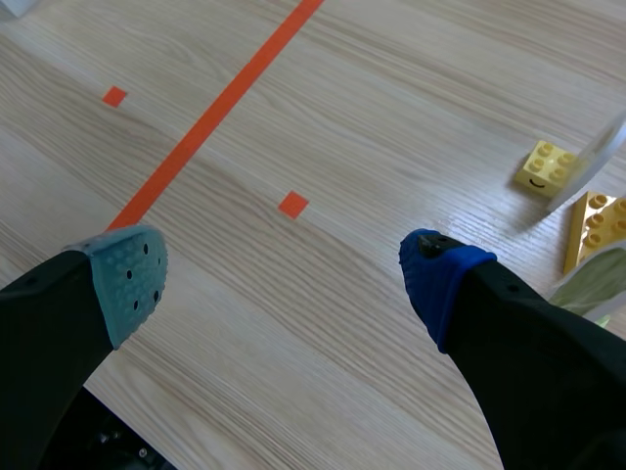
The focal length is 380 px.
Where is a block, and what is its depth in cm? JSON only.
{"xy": [546, 171], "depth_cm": 30.6}
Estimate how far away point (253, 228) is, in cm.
32.7
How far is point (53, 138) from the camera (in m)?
0.37
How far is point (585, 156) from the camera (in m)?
0.28
